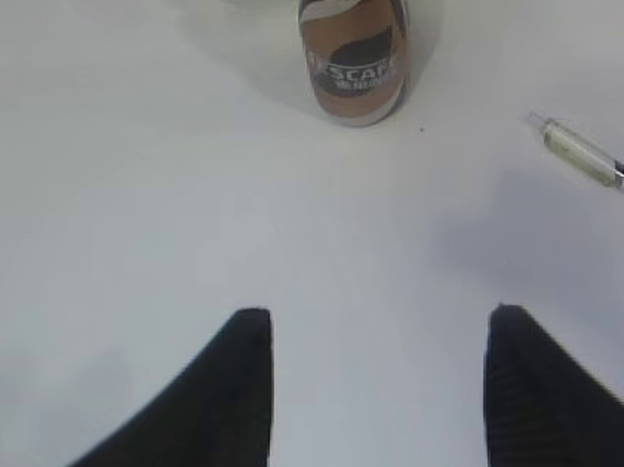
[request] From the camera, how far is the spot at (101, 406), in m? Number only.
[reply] 0.386
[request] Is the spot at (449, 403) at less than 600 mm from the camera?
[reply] Yes
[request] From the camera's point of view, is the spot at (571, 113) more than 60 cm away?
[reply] No
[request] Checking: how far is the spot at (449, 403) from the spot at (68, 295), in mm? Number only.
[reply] 209
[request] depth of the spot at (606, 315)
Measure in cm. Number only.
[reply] 36.7
